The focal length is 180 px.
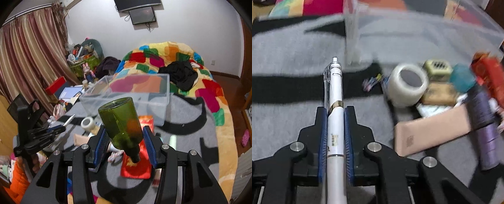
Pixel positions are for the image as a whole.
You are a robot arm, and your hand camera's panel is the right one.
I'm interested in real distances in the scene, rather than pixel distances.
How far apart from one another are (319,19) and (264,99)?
17.4 cm

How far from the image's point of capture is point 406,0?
30.4 cm

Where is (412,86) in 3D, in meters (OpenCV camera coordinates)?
(0.034, -0.014, 0.174)

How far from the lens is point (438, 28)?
19.5cm

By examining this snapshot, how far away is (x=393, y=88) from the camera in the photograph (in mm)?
171

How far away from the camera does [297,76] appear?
17.7 cm

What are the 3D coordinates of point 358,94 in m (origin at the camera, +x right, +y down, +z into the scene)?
(-0.020, -0.008, 0.186)

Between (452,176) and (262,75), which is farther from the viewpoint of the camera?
(262,75)

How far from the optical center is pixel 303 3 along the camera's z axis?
382 millimetres

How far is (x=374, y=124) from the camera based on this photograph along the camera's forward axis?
0.558 ft

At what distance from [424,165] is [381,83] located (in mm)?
134

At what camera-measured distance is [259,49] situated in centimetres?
19.0

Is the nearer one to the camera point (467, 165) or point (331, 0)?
point (467, 165)

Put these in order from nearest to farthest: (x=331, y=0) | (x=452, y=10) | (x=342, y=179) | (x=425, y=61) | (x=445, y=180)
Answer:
(x=445, y=180) < (x=342, y=179) < (x=425, y=61) < (x=452, y=10) < (x=331, y=0)

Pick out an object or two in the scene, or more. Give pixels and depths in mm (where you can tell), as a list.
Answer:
- white pen (334,132): 104 mm
- tape roll (407,84): 175 mm
- grey blanket (278,121): 142 mm
- clear plastic box (410,24)
- purple spool (486,130)
- red packet (503,94)

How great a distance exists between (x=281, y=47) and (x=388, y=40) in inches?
5.41

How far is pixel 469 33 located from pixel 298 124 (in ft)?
0.76

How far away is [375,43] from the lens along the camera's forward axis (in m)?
0.20
